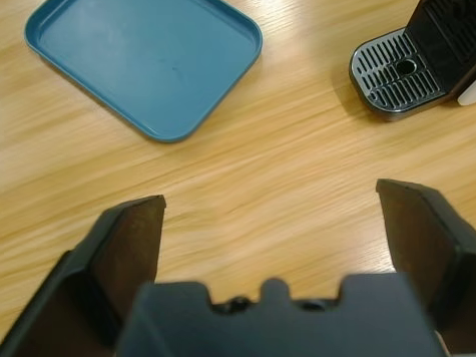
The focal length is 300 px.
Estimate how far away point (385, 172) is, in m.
0.296
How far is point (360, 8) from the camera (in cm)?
33.3
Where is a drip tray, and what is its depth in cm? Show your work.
Pixel: (393, 78)
Opposite edges: (371, 41), (413, 109)
Size in pixels = √((413 − 371)² + (109 − 41)²) = 80 px
Actual size ≈ 8.1 cm
Distance from the camera = focal length × actual size ÷ size in pixels = 300 × 8.1 ÷ 80 = 30.4 cm
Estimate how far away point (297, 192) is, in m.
0.293
